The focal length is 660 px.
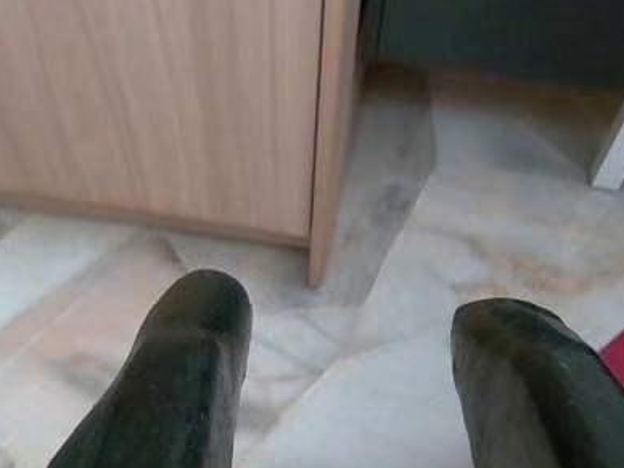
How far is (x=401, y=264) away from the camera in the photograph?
2.694 ft

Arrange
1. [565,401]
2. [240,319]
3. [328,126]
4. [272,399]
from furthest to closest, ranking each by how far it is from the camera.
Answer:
[272,399] > [328,126] > [240,319] > [565,401]

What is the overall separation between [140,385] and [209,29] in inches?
20.63

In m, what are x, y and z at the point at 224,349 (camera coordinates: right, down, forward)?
(-0.011, 0.014, 0.080)

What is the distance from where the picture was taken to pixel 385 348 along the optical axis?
2.432 ft

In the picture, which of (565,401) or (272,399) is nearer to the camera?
(565,401)

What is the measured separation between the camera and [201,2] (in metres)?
0.534

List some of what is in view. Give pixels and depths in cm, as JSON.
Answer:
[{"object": "marble floor", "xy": [74, 361], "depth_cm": 70.8}]

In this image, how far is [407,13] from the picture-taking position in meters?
0.689

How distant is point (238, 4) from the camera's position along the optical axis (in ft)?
1.738

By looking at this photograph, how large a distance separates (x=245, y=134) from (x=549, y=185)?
0.497 m

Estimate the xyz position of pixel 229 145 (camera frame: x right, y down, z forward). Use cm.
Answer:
(-8.2, -8.7, 64.6)

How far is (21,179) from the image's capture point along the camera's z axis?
29.19 inches

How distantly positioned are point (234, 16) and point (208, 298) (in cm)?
48.5

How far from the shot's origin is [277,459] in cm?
64.8

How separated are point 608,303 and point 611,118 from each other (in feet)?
1.215

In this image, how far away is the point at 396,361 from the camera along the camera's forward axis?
0.731m

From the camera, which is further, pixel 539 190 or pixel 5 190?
pixel 539 190
